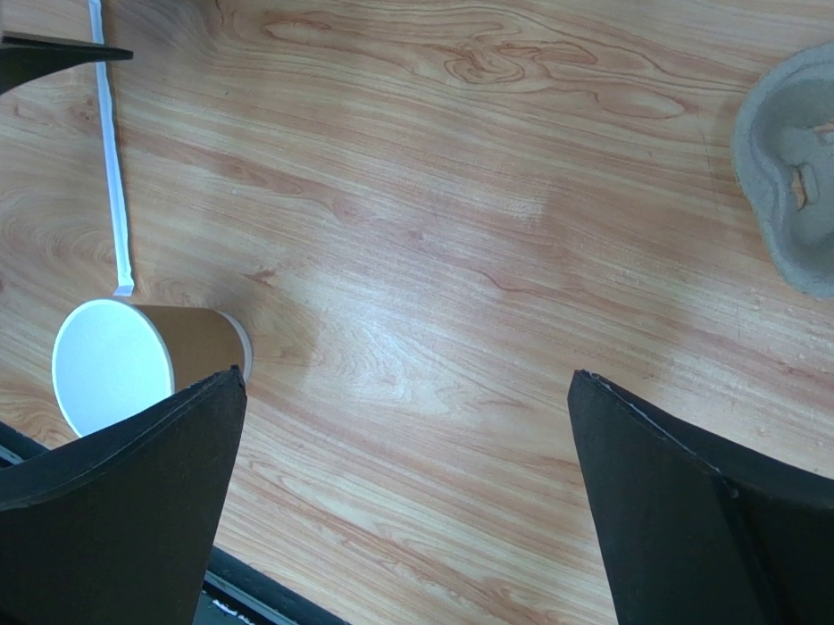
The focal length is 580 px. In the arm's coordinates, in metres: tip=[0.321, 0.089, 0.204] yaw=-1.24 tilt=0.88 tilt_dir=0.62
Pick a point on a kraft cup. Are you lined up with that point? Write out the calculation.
Kraft cup: at (134, 352)
Going straight down, the gripper lands at: (518, 329)
Offset right in the image ≈ -0.194 m
Offset up in the image ≈ -0.008 m
Image right, in the arm's axes = (cos(yaw), sin(yaw)) = (cos(-1.24), sin(-1.24)) = (0.325, -0.946)
Image up, in the arm's axes = (-sin(yaw), cos(yaw)) = (0.946, 0.325)
Move = offset right × image right + offset up × image up = -0.194 × (0.325, -0.946) + (-0.008) × (0.946, 0.325) = (-0.071, 0.181) m
Target = tip + move = (0.321, 0.089) + (-0.071, 0.181) = (0.250, 0.270) m
Distance to move = √((-0.071)² + 0.181²) = 0.194 m
Lined up (within 0.02 m)? 0.194 ≥ 0.02, so no
